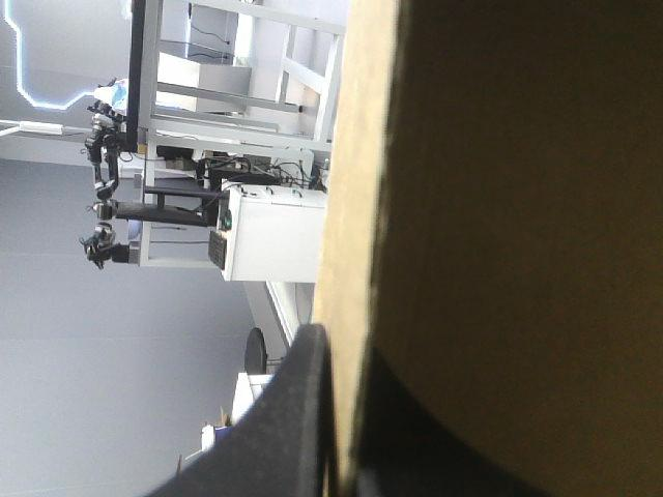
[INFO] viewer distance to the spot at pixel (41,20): 3.84 meters
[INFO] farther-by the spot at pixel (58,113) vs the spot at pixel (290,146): 1.09 meters
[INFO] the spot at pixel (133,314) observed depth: 3.28 meters
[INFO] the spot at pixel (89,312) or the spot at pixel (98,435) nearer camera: The spot at pixel (98,435)
